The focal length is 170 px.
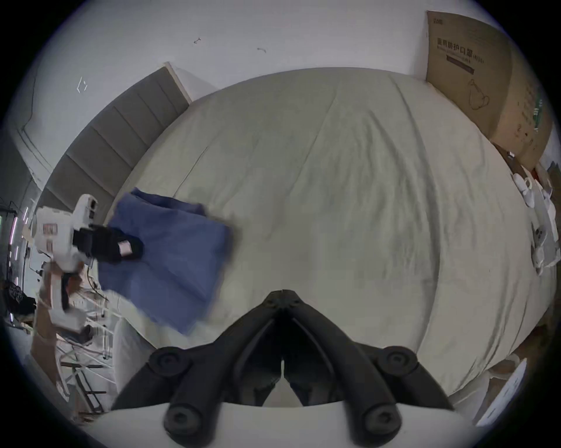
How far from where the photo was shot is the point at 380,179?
0.211 m

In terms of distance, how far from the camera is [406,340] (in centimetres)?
11.5

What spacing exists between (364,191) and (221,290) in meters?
0.233

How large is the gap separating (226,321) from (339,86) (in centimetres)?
67.6

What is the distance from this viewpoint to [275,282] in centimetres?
18.4

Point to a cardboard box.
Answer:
(485,84)

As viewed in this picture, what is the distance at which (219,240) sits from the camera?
8.25 inches

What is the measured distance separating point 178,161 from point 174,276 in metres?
0.351

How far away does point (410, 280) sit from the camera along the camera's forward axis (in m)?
0.144

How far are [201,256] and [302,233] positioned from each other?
0.137 metres

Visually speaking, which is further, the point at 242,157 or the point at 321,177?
the point at 242,157

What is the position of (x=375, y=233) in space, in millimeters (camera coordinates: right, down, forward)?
(115, 11, 180)

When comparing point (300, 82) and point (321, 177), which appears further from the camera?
point (300, 82)

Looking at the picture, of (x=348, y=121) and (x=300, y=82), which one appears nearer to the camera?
(x=348, y=121)

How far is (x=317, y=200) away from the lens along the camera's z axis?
22.0 centimetres

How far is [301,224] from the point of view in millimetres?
209

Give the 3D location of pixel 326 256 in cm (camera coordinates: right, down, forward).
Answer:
(5.3, 3.7, 18.4)

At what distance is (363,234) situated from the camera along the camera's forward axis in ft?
0.603
